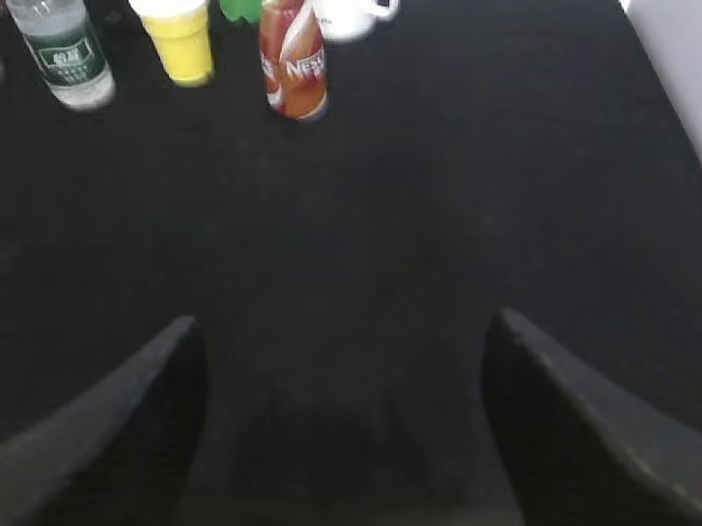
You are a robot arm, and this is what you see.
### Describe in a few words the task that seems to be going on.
Picking up tabletop objects with a gripper

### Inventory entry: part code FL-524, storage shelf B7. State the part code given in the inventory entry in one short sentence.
The part code is FL-524.

### Quick one: the spot at (620, 214) nearer the lens than the spot at (603, 398)? (Y/N)
N

### What distance is the yellow cup at (180, 38) from the camera at? Report lengths in cm. Reply in plain English.
That's 48.8 centimetres.

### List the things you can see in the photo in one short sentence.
There is a clear bottle with a green label, a yellow cup, a red-brown can, a white mug and part of a green object on a dark surface.

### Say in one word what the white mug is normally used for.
Drinking

